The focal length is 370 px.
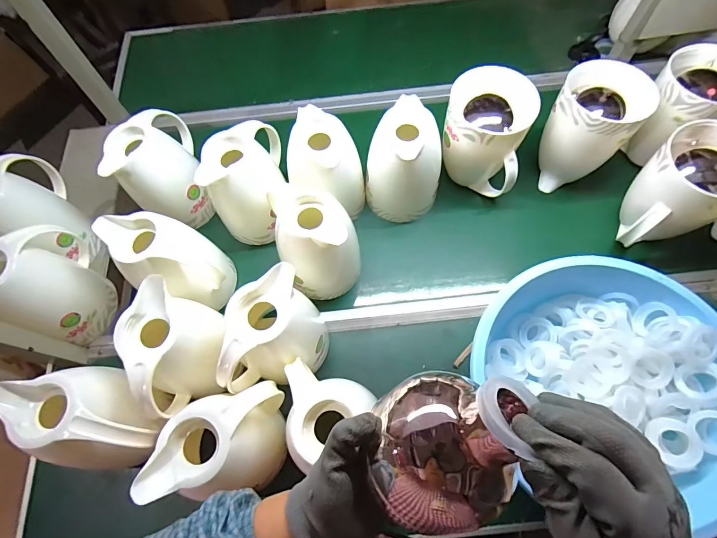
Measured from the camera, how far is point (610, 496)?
200mm

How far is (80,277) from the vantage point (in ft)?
2.120

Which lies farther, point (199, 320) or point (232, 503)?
point (199, 320)

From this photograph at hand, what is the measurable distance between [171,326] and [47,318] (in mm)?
290

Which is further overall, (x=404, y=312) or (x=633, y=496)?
(x=404, y=312)

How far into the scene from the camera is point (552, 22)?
101.0 centimetres

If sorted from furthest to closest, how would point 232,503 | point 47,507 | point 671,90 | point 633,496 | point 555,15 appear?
point 555,15
point 671,90
point 47,507
point 232,503
point 633,496

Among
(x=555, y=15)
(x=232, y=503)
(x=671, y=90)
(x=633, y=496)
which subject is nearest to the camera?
(x=633, y=496)

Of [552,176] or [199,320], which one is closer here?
[199,320]

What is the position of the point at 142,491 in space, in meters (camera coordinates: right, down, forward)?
(-0.248, 0.257, 0.414)

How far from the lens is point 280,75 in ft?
3.414

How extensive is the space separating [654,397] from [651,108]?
48.0 cm

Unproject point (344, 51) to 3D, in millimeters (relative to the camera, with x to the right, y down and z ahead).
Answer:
(-38, -591, 1046)

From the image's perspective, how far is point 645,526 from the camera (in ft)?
0.626

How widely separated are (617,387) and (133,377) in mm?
659

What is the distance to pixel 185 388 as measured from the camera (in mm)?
576

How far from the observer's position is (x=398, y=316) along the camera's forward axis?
2.225 ft

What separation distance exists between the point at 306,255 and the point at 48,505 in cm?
56.4

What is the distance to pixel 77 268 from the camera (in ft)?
2.090

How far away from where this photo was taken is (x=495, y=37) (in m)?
0.992

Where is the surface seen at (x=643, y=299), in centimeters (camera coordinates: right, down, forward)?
(45.0, 5.0, 58.5)

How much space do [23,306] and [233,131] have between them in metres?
0.429

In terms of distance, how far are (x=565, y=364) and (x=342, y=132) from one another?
530 mm
